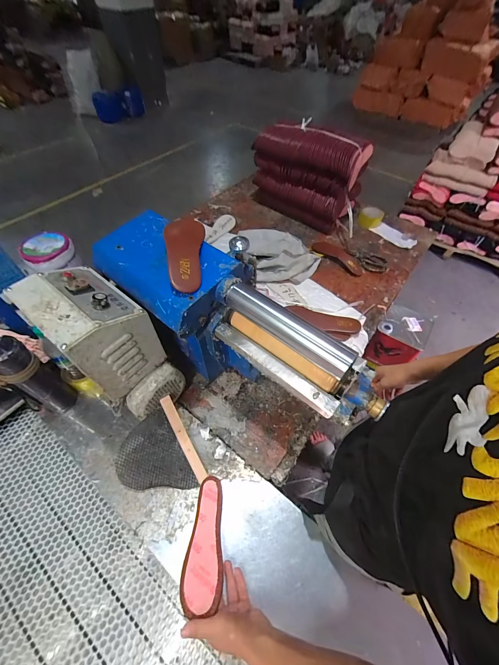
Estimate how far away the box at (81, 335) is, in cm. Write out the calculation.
Edge pixels: (29, 275), (143, 379)
True size ≈ 30.1 cm
Size in pixels = √((143 - 29)² + (379 - 275)²) = 154 px
Focal length ≈ 280 px
Depth = focal length · true size / size in pixels = 280 · 30.1 / 154 = 54.7 cm
